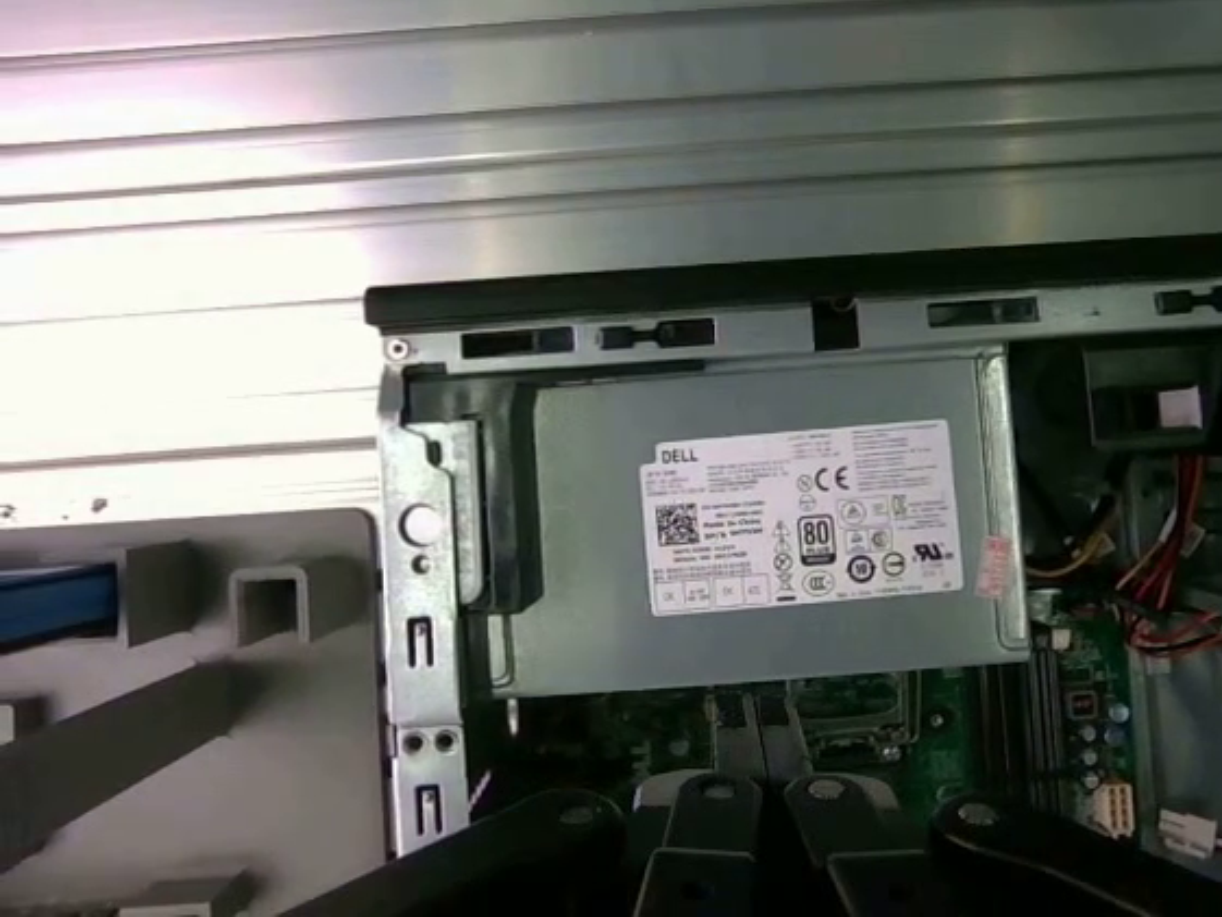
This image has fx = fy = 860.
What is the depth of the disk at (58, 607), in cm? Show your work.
True span: about 2.5 cm
Endpoints: (54, 570), (62, 639)
Span in the image = sqrt((62 - 54)^2 + (639 - 570)^2) = 69 px
Depth = focal length * true span / span in the image = 860 * 2.5 / 69 = 31.2 cm
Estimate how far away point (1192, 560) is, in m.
0.34
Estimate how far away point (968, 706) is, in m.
0.35
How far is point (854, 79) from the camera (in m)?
0.38
